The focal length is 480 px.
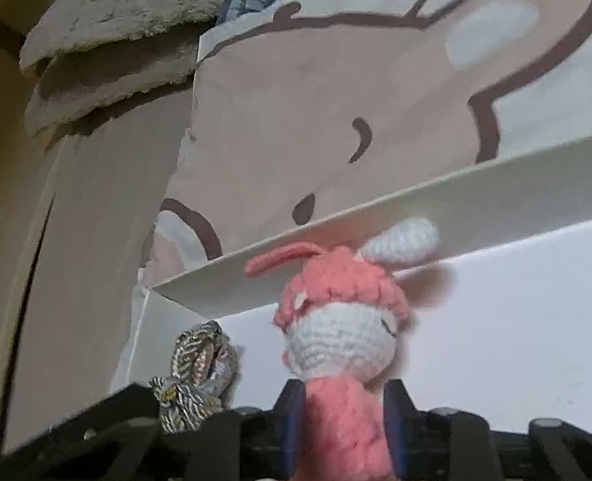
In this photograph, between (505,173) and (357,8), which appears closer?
(505,173)

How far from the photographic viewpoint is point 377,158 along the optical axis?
10.96 inches

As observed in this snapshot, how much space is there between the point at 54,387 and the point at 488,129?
1.476ft

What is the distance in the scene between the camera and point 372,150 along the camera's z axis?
11.16 inches

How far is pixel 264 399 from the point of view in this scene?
0.244 metres

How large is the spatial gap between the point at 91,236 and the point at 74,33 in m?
0.257

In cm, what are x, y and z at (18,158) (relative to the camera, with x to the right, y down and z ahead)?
(-55.0, -16.9, 82.7)

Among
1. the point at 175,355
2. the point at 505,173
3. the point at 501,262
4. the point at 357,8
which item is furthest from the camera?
the point at 357,8

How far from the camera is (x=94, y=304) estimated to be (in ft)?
1.453

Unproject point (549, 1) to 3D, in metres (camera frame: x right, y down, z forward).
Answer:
(0.147, -0.147, 0.232)

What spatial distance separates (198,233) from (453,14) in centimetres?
23.1

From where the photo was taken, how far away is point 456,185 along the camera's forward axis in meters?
0.176

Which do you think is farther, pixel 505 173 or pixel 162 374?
pixel 162 374

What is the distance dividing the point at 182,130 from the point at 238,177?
18.5 cm

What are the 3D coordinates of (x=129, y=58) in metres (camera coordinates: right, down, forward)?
(-0.215, -0.232, 0.555)

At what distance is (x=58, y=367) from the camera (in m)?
0.440

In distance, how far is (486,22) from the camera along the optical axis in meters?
0.261

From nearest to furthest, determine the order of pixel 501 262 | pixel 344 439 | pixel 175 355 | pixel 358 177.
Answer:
pixel 344 439 < pixel 501 262 < pixel 175 355 < pixel 358 177

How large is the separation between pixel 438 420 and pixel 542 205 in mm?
115

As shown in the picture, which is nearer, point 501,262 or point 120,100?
point 501,262

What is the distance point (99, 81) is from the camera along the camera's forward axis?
1.943ft

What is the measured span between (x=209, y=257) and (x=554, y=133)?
0.759ft

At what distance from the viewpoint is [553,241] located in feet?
0.582
